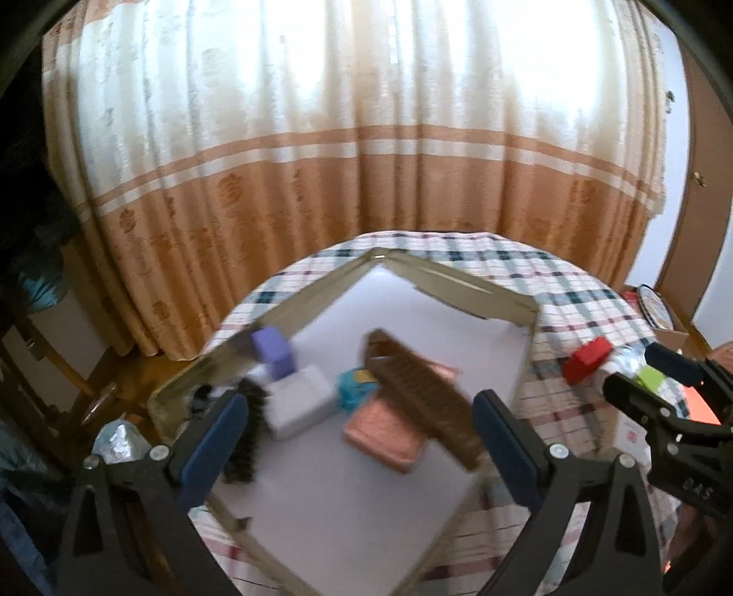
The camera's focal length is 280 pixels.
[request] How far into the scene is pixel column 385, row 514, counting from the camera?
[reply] 13.9cm.
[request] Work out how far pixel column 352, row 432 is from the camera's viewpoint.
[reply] 13.7cm.
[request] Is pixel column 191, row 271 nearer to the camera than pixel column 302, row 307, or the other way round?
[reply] Pixel column 302, row 307.
